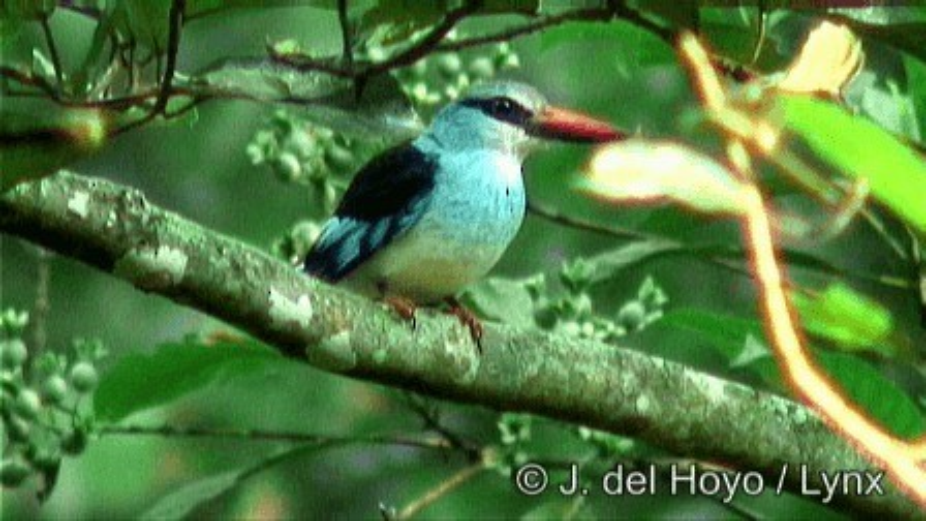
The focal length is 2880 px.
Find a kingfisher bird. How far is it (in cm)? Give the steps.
Position in the image: (445, 201)
Opposite edges: (342, 284), (548, 106)
Span in pixels = √((548 − 342)² + (284 − 106)²) = 272 px
Real span ≈ 14.8 cm
Depth = focal length × real span / span in pixels = 2880 × 14.8 / 272 = 156.7 cm
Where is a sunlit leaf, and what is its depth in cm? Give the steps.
Position in the image: (174, 375)
Opposite edges: (94, 397), (273, 352)
Span in pixels = √((273 − 94)² + (397 − 352)²) = 185 px
Real span ≈ 9.3 cm
Depth = focal length × real span / span in pixels = 2880 × 9.3 / 185 = 144.8 cm
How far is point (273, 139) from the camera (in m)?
1.495
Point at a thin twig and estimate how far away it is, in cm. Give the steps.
Position in the image: (265, 435)
Opposite edges: (100, 431), (451, 447)
Span in pixels = √((451 − 100)² + (447 − 431)²) = 351 px
Real span ≈ 18.2 cm
Depth = focal length × real span / span in pixels = 2880 × 18.2 / 351 = 149.3 cm
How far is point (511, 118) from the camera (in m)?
1.605
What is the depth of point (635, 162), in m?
0.743
